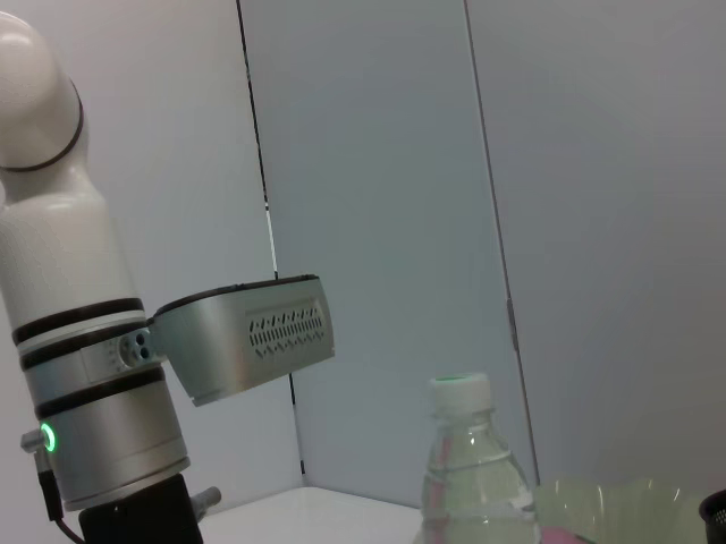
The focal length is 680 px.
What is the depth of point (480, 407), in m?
0.352
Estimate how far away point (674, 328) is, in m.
0.517
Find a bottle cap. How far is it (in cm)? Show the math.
Location: (462, 393)
Opposite edges: (435, 398), (490, 389)
Size in the image = sqrt((490 - 435)**2 + (398 - 389)**2) = 56 px
True size ~ 2.9 cm
Distance from the camera = focal length * true size / size in the image = 680 * 2.9 / 56 = 35.2 cm
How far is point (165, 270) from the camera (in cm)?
86.4
